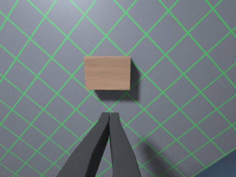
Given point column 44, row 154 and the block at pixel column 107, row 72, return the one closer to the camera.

The block at pixel column 107, row 72.

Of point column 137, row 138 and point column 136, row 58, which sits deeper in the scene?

Point column 137, row 138.

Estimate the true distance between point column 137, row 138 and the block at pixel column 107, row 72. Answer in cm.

14.4 cm.

